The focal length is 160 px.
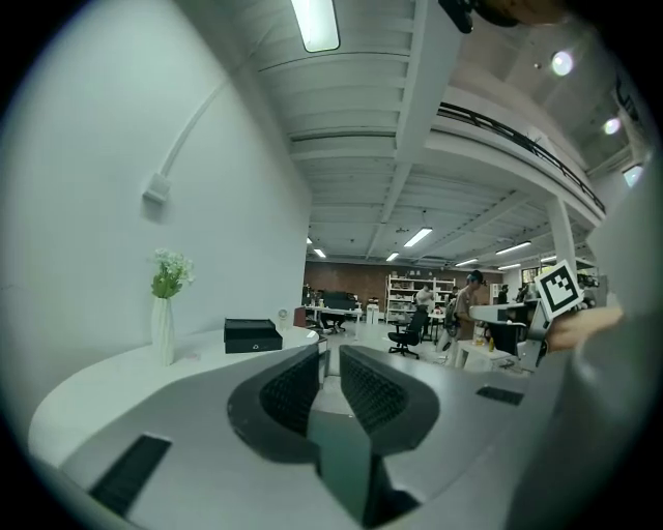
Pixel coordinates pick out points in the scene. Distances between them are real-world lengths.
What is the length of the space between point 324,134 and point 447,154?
4.311 feet

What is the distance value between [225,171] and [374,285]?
5256 mm

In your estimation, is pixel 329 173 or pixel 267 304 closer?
pixel 267 304

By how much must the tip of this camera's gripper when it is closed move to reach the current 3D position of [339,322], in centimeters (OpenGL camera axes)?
(22.2, -153.1, -426.1)

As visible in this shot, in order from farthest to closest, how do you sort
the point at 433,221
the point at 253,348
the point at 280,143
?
the point at 433,221
the point at 280,143
the point at 253,348

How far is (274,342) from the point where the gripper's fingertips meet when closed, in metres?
0.629

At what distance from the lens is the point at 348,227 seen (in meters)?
3.915

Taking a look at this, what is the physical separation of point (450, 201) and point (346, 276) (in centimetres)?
388.6

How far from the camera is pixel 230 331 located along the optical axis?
2.071ft

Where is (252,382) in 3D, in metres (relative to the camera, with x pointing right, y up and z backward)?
(-0.038, -0.055, -0.060)

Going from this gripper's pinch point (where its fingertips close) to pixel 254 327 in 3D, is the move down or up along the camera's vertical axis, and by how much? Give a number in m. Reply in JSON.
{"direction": "down", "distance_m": 0.240}

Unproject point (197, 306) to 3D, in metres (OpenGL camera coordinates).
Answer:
(-0.665, -0.196, -0.629)

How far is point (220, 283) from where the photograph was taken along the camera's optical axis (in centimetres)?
79.0

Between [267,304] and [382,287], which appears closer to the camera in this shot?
[267,304]

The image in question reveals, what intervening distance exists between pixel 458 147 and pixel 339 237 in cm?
381.9

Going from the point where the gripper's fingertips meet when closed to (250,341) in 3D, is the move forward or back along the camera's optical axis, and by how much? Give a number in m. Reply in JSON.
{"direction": "forward", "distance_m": 0.456}

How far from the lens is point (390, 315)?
531.9 cm

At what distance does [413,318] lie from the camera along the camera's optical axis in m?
3.041

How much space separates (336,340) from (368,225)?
299.9cm

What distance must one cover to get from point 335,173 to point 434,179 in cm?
146.8

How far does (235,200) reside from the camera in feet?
2.812

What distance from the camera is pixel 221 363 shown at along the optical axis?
0.414 metres

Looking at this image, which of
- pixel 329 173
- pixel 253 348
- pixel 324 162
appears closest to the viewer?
pixel 253 348

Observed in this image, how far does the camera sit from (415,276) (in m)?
5.227

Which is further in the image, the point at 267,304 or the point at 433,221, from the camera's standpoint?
the point at 433,221

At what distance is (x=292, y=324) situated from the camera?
195.4 centimetres

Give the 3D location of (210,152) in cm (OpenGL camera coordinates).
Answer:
(-63.3, 60.6, -59.2)
